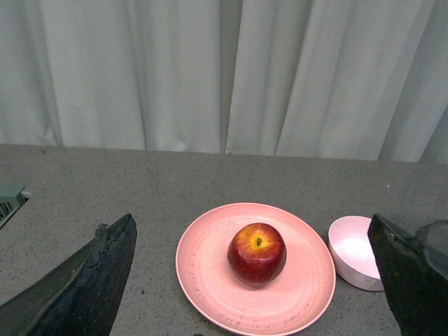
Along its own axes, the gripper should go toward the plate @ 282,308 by 68 mm to the right and 272 mm down.
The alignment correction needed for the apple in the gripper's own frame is 34 mm to the right and 199 mm down.
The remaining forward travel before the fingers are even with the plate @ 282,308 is 149 mm.
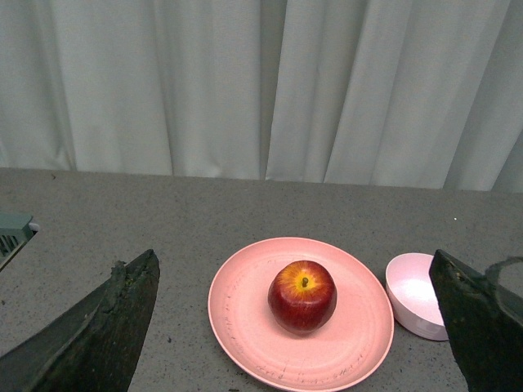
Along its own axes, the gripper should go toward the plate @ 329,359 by 68 mm to the right and 273 mm down.
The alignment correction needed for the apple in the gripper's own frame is 36 mm to the right and 202 mm down.
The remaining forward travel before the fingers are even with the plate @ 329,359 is 150 mm.
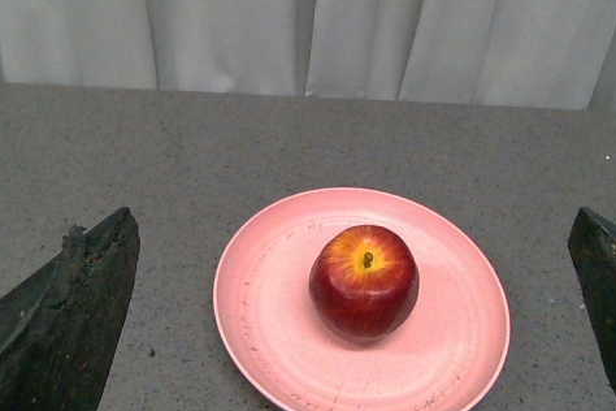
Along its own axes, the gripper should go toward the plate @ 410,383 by 68 mm to the right and 271 mm down.
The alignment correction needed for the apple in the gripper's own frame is 33 mm to the right and 200 mm down.
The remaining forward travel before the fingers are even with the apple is 173 mm.
